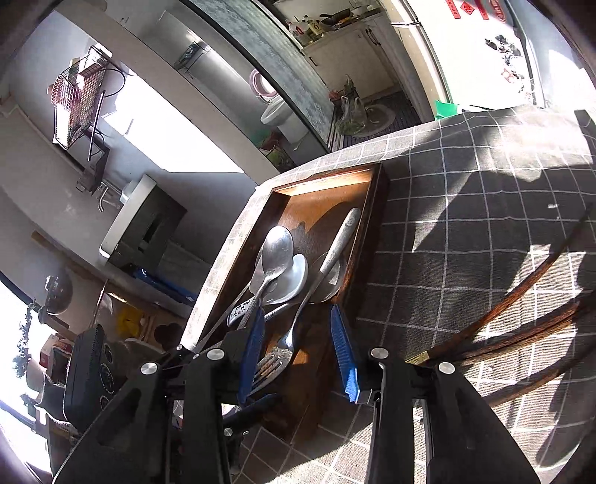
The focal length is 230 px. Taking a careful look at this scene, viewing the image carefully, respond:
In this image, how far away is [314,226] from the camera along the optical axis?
264 millimetres

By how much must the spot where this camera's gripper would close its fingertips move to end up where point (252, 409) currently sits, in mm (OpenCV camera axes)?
(-34, 79, 6)

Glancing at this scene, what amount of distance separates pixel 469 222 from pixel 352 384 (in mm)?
170

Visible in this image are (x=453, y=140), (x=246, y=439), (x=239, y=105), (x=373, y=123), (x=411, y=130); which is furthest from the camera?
(x=239, y=105)

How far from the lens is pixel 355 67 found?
1.38m

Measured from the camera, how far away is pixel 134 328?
967 mm

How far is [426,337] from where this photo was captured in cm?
13.7

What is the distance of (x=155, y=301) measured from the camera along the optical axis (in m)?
1.06

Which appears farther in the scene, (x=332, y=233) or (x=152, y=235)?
(x=152, y=235)

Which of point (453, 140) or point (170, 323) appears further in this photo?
point (170, 323)

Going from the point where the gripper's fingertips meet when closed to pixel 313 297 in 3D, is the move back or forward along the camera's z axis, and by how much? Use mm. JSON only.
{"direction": "forward", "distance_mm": 72}

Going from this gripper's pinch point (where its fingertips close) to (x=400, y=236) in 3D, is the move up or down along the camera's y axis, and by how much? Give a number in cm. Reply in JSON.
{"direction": "up", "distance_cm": 5.0}

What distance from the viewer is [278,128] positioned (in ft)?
6.78

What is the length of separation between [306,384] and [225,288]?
6.45 inches

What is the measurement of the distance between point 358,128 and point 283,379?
1.66m

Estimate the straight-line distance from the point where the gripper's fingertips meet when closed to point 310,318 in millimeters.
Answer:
74

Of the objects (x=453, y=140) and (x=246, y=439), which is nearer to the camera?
(x=246, y=439)

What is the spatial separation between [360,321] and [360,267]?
0.05 meters

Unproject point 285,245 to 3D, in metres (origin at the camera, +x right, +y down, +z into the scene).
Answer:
(-0.012, -0.005, 0.231)

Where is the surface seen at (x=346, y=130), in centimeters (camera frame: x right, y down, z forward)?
(35.0, -86.6, 145.2)

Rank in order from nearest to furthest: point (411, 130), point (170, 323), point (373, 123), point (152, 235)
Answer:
point (411, 130), point (152, 235), point (170, 323), point (373, 123)

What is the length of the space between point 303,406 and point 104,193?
1158mm

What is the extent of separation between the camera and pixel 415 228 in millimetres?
191

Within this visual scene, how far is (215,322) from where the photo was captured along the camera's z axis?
0.26 m

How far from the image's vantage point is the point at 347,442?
124 millimetres

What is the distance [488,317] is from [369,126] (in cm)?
162.5

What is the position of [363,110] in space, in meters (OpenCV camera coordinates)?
(0.470, -0.992, 1.352)
